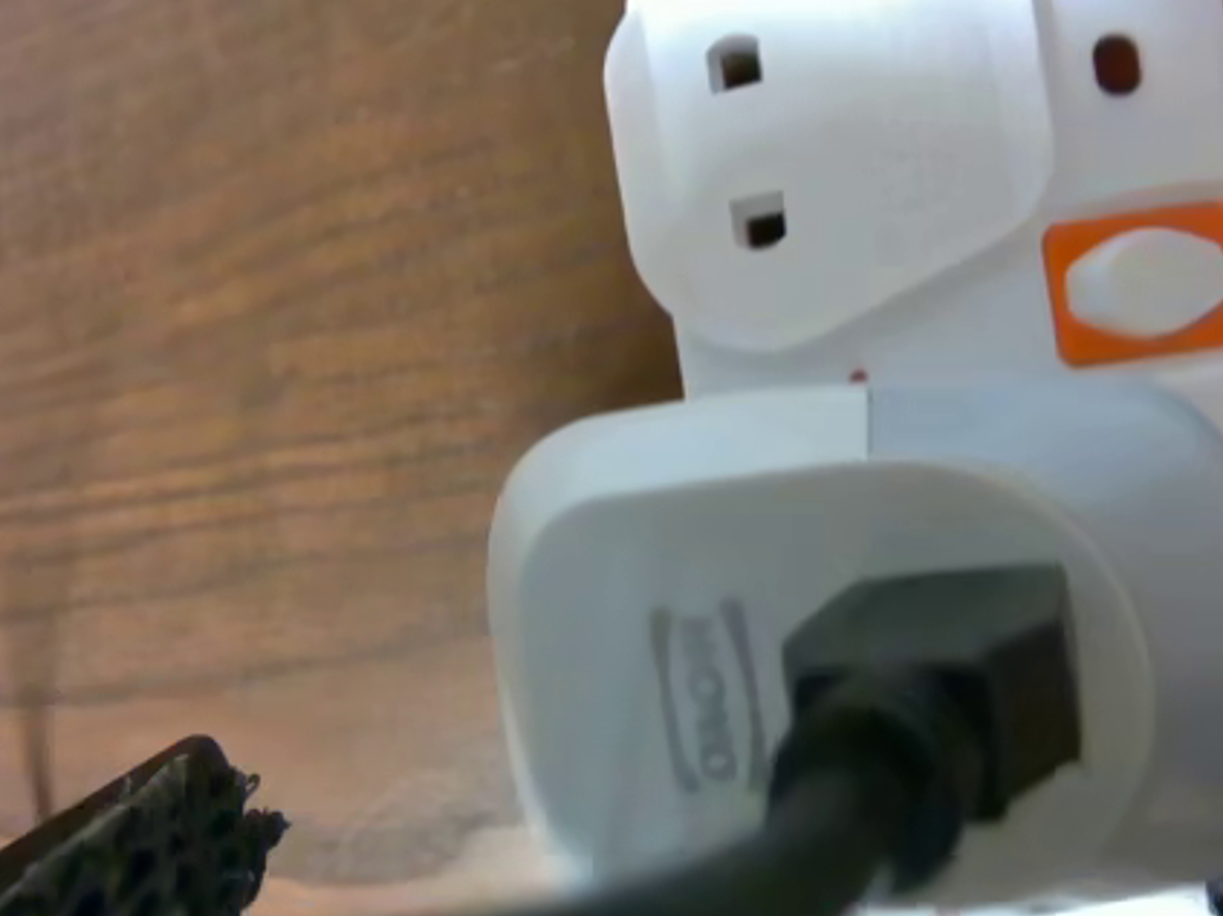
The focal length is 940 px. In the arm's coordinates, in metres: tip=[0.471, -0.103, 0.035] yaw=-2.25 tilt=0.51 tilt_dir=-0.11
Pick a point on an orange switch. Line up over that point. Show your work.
Orange switch: at (1149, 275)
Where the gripper would land: (674, 790)
Offset right in the image ≈ 0.047 m
Offset up in the image ≈ 0.053 m
Image right, in the arm's axes = (cos(yaw), sin(yaw)) = (cos(-2.25), sin(-2.25)) = (-0.628, -0.778)
Image up, in the arm's axes = (-sin(yaw), cos(yaw)) = (0.778, -0.628)
Move = offset right · image right + offset up · image up = 0.047 · (-0.628, -0.778) + 0.053 · (0.778, -0.628) = (0.012, -0.070) m
Goal = tip + move = (0.471, -0.103) + (0.012, -0.070) = (0.483, -0.173) m
Distance to move = √(0.012² + (-0.070)²) = 0.071 m
Already lined up (within 0.02 m)? 0.071 ≥ 0.02, so no
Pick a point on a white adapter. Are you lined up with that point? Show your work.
White adapter: at (692, 556)
Where the gripper would land: (674, 790)
Offset right in the image ≈ 0.006 m
Offset up in the image ≈ 0.026 m
Image right, in the arm's axes = (cos(yaw), sin(yaw)) = (cos(-2.25), sin(-2.25)) = (-0.628, -0.778)
Image up, in the arm's axes = (-sin(yaw), cos(yaw)) = (0.778, -0.628)
Move = offset right · image right + offset up · image up = 0.006 · (-0.628, -0.778) + 0.026 · (0.778, -0.628) = (0.016, -0.021) m
Goal = tip + move = (0.471, -0.103) + (0.016, -0.021) = (0.487, -0.124) m
Distance to move = √(0.016² + (-0.021)²) = 0.026 m
Lined up (within 0.02 m)? 0.026 ≥ 0.02, so no
